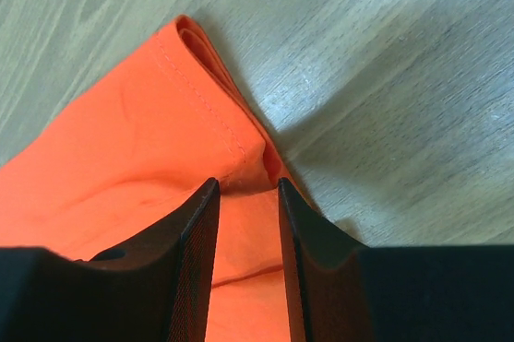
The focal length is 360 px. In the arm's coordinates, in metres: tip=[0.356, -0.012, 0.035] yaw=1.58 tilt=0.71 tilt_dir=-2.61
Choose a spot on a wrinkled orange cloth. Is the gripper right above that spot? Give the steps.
Wrinkled orange cloth: pixel (165, 123)
Where the gripper would land: (264, 171)
Gap right in the picture: about -0.052 m
Gap up in the picture: about 0.019 m
Picture right, in the arm's axes = (cos(yaw), sin(yaw)) = (cos(1.58), sin(1.58)) = (-0.009, 1.000)
Picture up, in the arm's axes = (-sin(yaw), cos(yaw)) = (-1.000, -0.009)
Move = gap right * picture right + gap up * picture up = -0.052 * (-0.009, 1.000) + 0.019 * (-1.000, -0.009) = (-0.019, -0.052) m
Target = tip + move = (0.356, -0.012) + (-0.019, -0.052) = (0.337, -0.064) m
Distance to move = sqrt((-0.019)^2 + (-0.052)^2) = 0.055 m
Lined up (within 0.02 m)? 0.055 >= 0.02, so no
